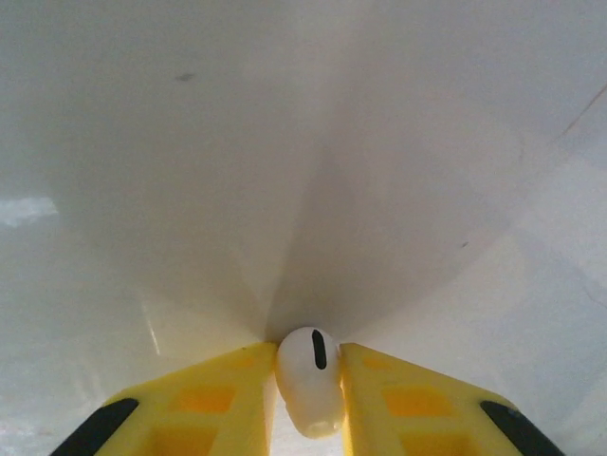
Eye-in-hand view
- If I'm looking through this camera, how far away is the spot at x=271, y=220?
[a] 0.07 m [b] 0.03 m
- a
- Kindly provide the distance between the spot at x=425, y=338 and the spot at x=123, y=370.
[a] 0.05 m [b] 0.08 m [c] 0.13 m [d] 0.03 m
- b
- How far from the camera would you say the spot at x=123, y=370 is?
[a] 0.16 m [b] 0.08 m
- b
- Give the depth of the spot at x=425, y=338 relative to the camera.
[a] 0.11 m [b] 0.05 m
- a
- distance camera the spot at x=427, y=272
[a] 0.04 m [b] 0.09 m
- b
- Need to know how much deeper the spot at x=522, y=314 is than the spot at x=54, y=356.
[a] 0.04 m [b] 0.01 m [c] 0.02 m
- a
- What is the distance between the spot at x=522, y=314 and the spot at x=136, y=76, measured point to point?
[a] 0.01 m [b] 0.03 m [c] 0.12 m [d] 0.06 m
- c
